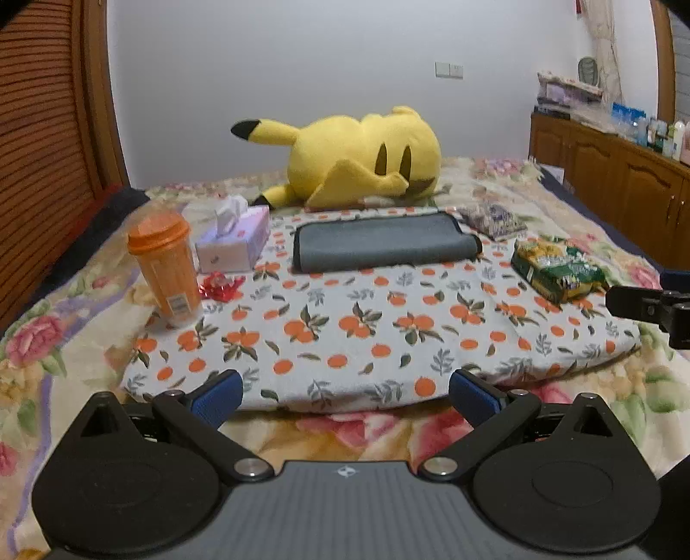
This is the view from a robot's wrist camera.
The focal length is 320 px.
The orange cup at 166,267 lies at a distance from the grey towel at 384,243 of about 33.3 cm.
The green snack bag at 558,269 has a depth from the camera of 39.8 cm.
Depth-wise, the yellow plush at 358,158 exceeds the tissue box at 235,239 by 23.6 cm.
Between point 453,129 and the purple packet at 496,221, the greater distance from the camera belongs to point 453,129.
Point 181,98 has a depth from the camera of 137.7 cm.
Measured from the camera, the closer of the grey towel at 384,243 and the red wrapper at 220,285 is the red wrapper.
